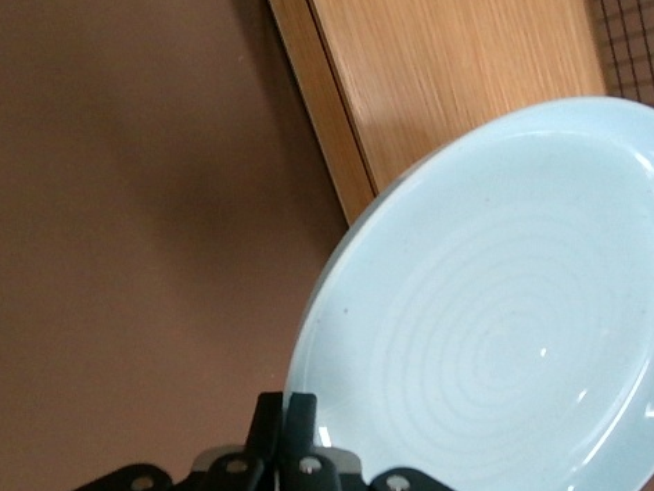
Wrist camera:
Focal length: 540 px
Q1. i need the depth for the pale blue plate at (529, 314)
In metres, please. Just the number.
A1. 0.184

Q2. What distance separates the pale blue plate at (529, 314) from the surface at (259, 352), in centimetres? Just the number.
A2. 32.2

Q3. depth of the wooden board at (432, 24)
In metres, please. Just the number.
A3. 0.286

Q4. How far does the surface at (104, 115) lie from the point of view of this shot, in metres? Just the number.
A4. 0.414

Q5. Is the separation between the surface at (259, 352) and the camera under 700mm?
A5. Yes.

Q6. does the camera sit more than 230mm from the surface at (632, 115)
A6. No.

